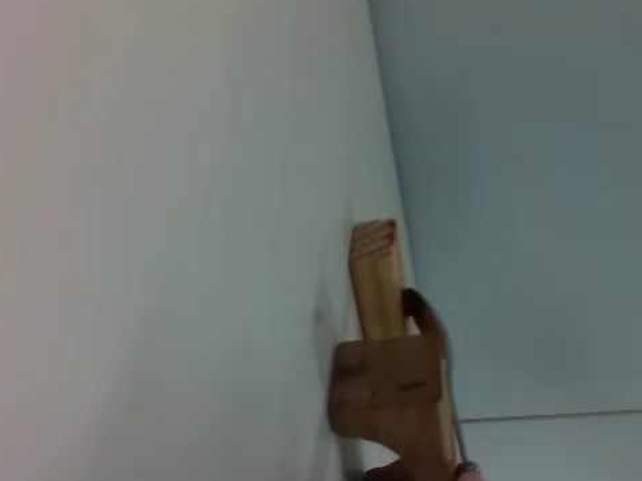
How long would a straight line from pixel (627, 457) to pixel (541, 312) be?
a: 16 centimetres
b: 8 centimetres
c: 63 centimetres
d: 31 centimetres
a: 16 centimetres
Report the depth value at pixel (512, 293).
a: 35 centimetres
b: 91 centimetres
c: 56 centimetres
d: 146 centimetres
c: 56 centimetres
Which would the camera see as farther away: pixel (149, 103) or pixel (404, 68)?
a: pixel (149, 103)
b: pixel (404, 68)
b: pixel (404, 68)
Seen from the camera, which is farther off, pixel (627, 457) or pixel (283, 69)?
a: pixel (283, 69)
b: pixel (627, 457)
b: pixel (627, 457)
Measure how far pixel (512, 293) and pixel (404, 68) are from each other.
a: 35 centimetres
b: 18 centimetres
b: 18 centimetres
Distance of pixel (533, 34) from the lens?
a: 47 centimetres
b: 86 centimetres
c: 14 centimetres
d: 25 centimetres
a: 47 centimetres
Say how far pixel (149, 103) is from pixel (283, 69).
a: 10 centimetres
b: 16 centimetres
a: 10 centimetres
